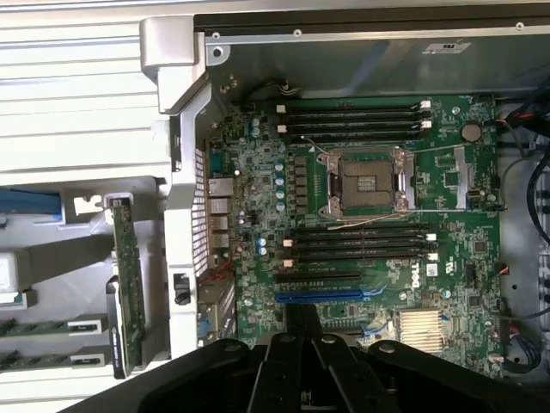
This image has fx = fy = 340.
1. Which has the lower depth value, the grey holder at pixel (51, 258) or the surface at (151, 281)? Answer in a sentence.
Looking at the grey holder at pixel (51, 258) and the surface at (151, 281), the camera sits closer to the grey holder at pixel (51, 258).
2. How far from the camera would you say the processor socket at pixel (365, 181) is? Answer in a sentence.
Measured from the camera, the processor socket at pixel (365, 181) is 355 mm away.
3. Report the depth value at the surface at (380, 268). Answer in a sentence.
Relative to the camera, the surface at (380, 268) sits at a depth of 359 mm.
